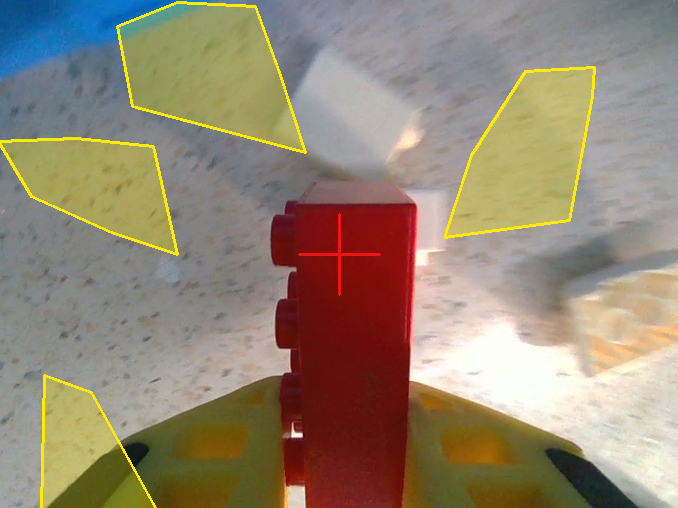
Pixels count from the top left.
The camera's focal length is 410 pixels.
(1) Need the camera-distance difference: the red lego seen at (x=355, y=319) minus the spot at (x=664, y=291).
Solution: -8.7 centimeters
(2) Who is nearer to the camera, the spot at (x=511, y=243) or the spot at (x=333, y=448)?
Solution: the spot at (x=333, y=448)
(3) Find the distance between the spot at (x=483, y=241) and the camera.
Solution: 16.1 centimeters
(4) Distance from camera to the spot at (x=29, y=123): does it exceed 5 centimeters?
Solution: yes
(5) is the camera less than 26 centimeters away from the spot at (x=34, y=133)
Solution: yes
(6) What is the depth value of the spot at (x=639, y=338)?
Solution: 15.3 centimeters
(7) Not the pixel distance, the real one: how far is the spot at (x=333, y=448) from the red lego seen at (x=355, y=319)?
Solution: 2.6 centimeters
